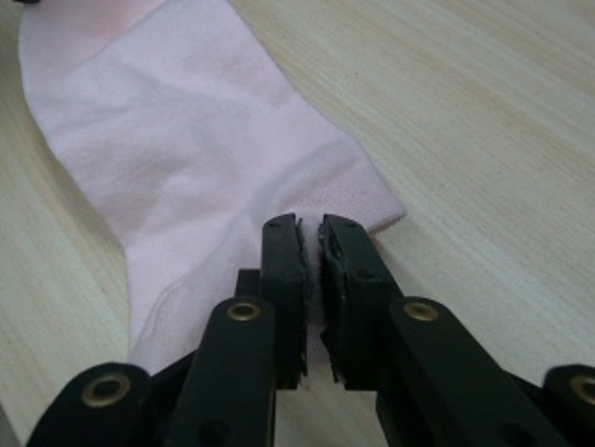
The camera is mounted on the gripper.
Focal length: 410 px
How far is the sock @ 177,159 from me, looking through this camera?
116 mm

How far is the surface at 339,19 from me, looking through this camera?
167 mm

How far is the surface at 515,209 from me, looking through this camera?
132 mm

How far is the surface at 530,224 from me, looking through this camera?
130 mm

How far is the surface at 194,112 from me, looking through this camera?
125 mm

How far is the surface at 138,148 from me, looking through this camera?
115 mm

